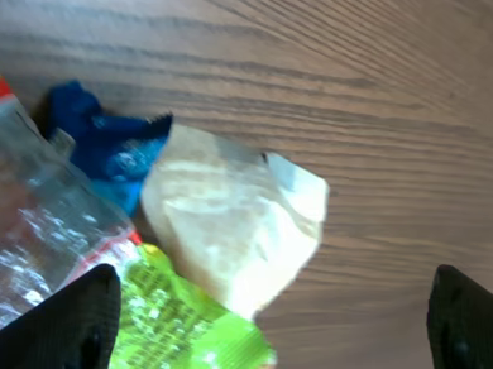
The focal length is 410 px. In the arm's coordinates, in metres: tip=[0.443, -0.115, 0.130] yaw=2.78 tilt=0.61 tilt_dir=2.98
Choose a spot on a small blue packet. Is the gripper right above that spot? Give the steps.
Small blue packet: pixel (111, 145)
Where the gripper would land: (136, 160)
Error right in the image ≈ -0.008 m
Error up in the image ≈ 0.007 m
Image right, in the arm's axes = (cos(yaw), sin(yaw)) = (cos(2.78), sin(2.78)) = (-0.935, 0.354)
Image up, in the arm's axes = (-sin(yaw), cos(yaw)) = (-0.354, -0.935)
Move = error right × image right + error up × image up = -0.008 × (-0.935, 0.354) + 0.007 × (-0.354, -0.935) = (0.005, -0.009) m
Goal = tip + move = (0.443, -0.115) + (0.005, -0.009) = (0.448, -0.124) m
Distance to move = √(0.005² + (-0.009)²) = 0.010 m
Lined up (within 0.02 m)? 0.010 < 0.02, so yes
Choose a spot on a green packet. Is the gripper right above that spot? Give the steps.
Green packet: pixel (182, 332)
Where the gripper would land: (136, 160)
Error right in the image ≈ 0.003 m
Error up in the image ≈ -0.068 m
Image right, in the arm's axes = (cos(yaw), sin(yaw)) = (cos(2.78), sin(2.78)) = (-0.935, 0.354)
Image up, in the arm's axes = (-sin(yaw), cos(yaw)) = (-0.354, -0.935)
Move = error right × image right + error up × image up = 0.003 × (-0.935, 0.354) + (-0.068) × (-0.354, -0.935) = (0.021, 0.065) m
Goal = tip + move = (0.443, -0.115) + (0.021, 0.065) = (0.464, -0.050) m
Distance to move = √(0.021² + 0.065²) = 0.068 m
Lined up (within 0.02 m)? 0.068 ≥ 0.02, so no
